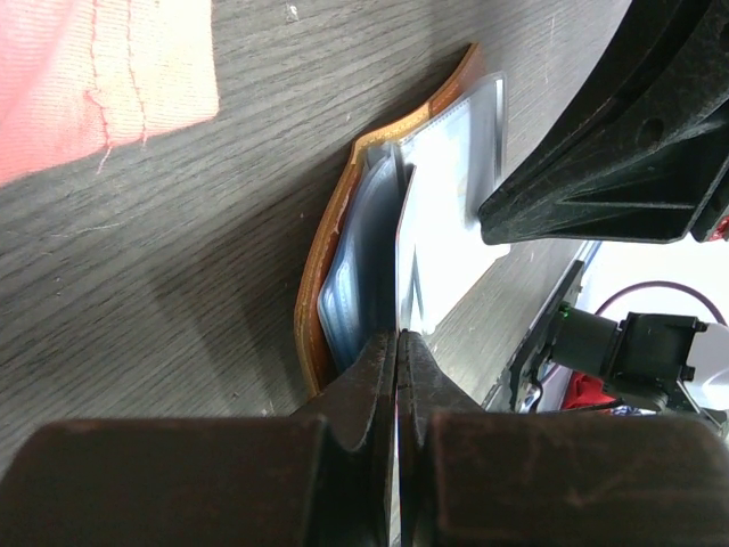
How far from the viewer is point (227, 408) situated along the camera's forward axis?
0.470 ft

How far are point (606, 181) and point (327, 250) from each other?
106mm

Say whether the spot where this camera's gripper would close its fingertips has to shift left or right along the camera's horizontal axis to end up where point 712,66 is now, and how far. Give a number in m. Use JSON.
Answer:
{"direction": "right", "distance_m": 0.083}

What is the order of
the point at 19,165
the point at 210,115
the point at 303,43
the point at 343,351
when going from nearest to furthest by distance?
the point at 19,165 < the point at 210,115 < the point at 303,43 < the point at 343,351

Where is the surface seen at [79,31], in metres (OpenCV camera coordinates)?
(-0.043, -0.037, 0.077)

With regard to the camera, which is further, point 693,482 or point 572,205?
point 572,205

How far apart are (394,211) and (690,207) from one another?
4.23 inches

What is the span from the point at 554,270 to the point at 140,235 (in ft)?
1.421

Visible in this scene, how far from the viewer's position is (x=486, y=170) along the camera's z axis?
0.208 meters

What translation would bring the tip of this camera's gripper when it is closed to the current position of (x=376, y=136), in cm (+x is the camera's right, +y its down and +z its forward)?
(-0.5, -6.2, 0.7)

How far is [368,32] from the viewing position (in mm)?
144

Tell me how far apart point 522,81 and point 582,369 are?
32.9 cm

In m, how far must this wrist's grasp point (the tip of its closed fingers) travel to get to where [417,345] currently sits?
0.028

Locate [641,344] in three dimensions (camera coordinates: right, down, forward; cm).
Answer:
(25.9, 6.6, 43.8)

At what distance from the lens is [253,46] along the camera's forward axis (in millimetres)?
113

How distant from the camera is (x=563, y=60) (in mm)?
300

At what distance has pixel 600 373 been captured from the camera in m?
0.462

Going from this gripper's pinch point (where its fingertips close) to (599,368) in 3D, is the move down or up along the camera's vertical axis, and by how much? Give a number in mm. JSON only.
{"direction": "down", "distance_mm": 74}

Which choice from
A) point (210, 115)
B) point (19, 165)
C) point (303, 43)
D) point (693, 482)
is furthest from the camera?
point (303, 43)

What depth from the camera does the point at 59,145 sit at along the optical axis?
0.082 metres

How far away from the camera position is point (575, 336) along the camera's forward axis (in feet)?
1.566

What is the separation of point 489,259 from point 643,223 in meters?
0.076

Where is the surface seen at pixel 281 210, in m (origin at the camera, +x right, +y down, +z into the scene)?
(-0.022, -0.017, 0.137)

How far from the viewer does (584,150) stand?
0.164 m

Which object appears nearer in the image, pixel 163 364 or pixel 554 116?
pixel 163 364

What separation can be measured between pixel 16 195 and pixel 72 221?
10 millimetres

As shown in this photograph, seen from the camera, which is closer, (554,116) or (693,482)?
(693,482)
